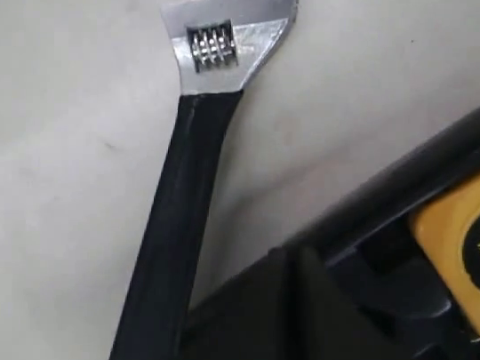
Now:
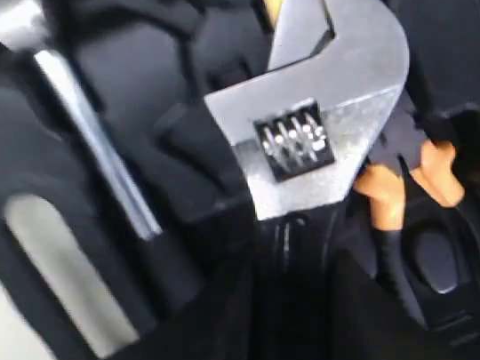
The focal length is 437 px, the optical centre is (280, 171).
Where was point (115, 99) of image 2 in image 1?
out of view
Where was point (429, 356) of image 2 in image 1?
on the gripper
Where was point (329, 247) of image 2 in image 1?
moved
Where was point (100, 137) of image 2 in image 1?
out of view
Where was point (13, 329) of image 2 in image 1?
out of view
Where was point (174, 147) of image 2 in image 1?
out of view
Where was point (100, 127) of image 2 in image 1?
out of view
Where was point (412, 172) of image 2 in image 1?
out of view
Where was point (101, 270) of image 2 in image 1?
out of view
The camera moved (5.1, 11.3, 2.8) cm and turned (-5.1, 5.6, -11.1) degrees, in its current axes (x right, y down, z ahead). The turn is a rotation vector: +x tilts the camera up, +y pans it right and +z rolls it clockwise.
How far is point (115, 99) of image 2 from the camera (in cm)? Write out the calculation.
Match in image 1: out of view, so can't triangulate
Depth ≈ 17.0 cm
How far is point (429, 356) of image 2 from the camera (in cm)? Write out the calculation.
Match in image 1: it moves with the camera, so can't triangulate
Depth ≈ 6.8 cm
